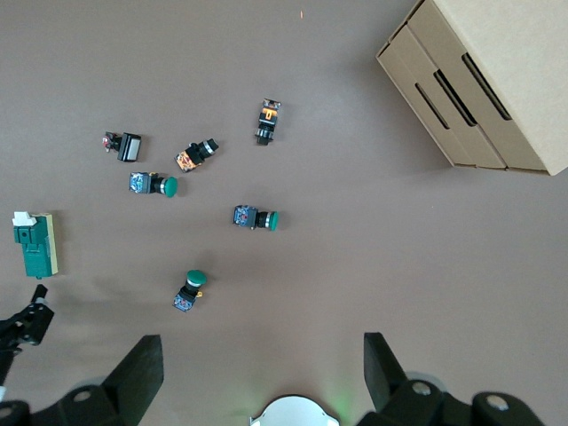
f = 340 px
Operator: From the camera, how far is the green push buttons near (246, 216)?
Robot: 62.5 cm
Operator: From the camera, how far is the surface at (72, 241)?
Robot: 67.5 cm
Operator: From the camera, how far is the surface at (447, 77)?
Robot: 42.8 cm
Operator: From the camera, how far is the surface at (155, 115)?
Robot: 62.6 cm
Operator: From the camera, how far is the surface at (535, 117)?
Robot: 36.7 cm
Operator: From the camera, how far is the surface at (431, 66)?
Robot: 44.3 cm
